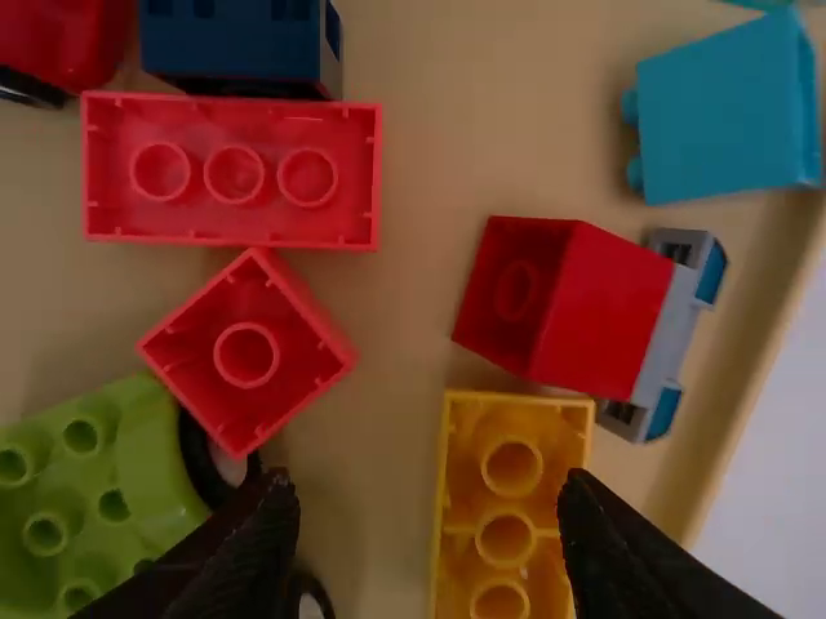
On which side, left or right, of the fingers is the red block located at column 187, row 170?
left

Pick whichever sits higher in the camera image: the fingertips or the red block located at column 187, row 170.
the red block located at column 187, row 170

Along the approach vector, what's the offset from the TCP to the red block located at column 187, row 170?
0.039 metres

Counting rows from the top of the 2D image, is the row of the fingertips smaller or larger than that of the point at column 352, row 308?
larger

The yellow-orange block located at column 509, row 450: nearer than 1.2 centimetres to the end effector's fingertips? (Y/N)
N

